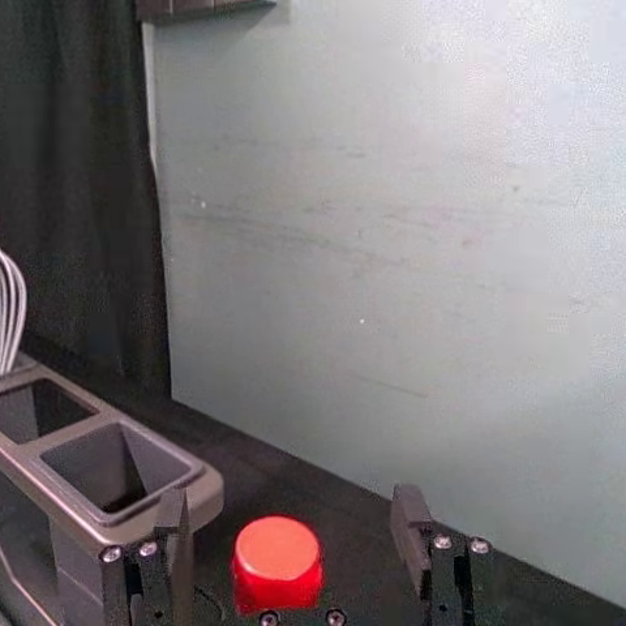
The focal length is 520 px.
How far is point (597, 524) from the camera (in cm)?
63.4
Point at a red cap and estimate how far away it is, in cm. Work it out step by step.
Location: (277, 561)
Opposite edges: (232, 567), (319, 559)
Apparent span = √((319 − 232)² + (567 − 559)²) = 87 px
True span ≈ 2.9 cm
Depth = focal length × true span / apparent span = 520 × 2.9 / 87 = 17.3 cm
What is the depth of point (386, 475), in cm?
81.5
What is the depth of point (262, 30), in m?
0.750
